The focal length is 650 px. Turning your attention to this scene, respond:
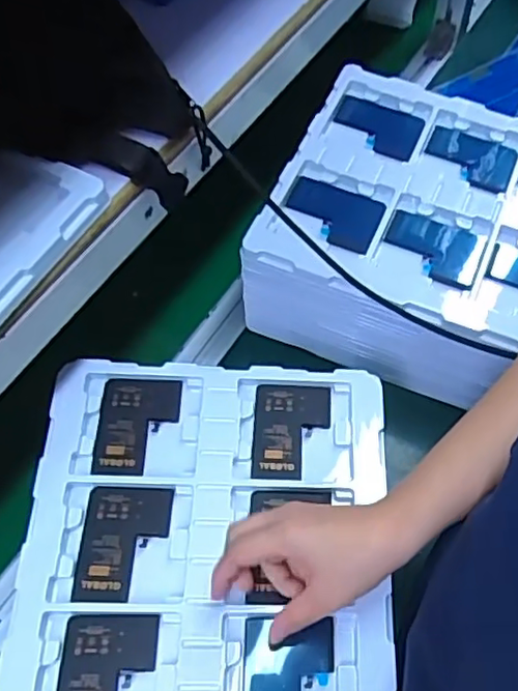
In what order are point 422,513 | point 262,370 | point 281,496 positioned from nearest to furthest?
1. point 422,513
2. point 281,496
3. point 262,370

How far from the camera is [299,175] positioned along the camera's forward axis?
643mm

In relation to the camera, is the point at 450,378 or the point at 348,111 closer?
the point at 450,378

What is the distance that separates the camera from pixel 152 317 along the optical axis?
0.738 metres

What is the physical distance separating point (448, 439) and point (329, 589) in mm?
127

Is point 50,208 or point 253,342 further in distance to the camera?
point 253,342

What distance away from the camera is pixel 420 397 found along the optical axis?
2.162 feet

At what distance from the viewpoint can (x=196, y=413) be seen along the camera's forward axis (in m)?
0.560

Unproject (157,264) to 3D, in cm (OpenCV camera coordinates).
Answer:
(-10.2, -8.0, 69.8)

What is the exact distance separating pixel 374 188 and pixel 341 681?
0.441 meters

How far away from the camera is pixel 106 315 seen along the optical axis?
2.399ft

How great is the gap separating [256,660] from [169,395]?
23.3 cm

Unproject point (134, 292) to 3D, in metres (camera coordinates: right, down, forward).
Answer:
(-0.130, -0.053, 0.720)

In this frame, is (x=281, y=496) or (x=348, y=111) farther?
(x=348, y=111)

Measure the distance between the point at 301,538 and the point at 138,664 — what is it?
0.159m

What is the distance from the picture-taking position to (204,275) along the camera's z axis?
705mm

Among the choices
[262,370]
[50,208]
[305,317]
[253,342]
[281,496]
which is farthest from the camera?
[253,342]

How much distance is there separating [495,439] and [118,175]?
1.061 ft

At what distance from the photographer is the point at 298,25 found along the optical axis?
0.605m

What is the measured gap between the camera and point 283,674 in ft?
1.474

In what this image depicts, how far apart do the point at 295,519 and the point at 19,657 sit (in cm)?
22.4

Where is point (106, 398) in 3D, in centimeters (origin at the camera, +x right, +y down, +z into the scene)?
(-12.9, 4.8, 57.1)

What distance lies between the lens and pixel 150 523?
0.511m
